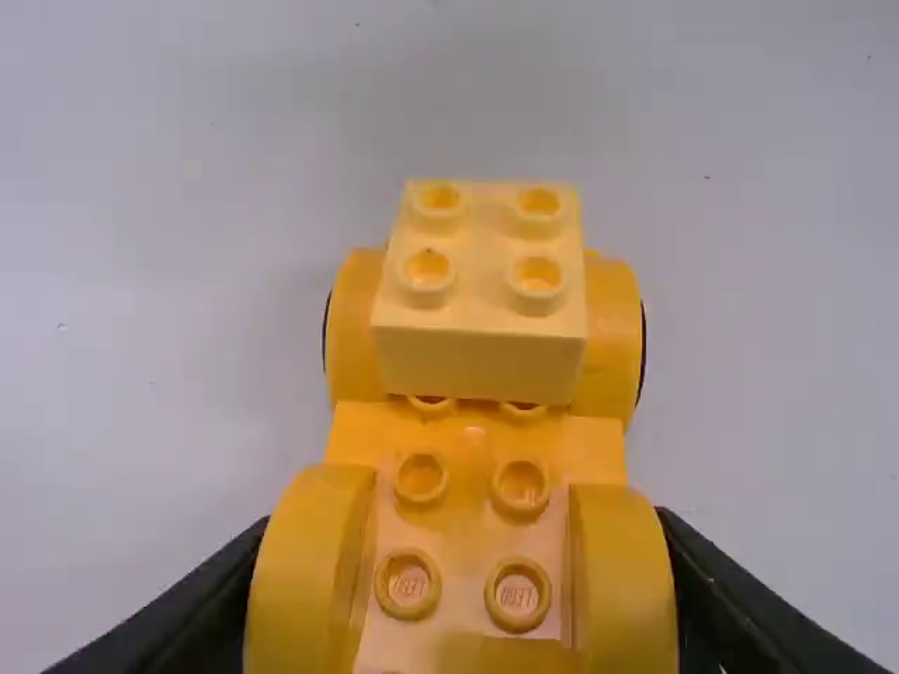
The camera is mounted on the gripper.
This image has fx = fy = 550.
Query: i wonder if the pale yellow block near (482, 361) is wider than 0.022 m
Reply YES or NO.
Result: YES
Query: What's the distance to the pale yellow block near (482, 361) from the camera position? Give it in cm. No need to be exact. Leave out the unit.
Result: 8
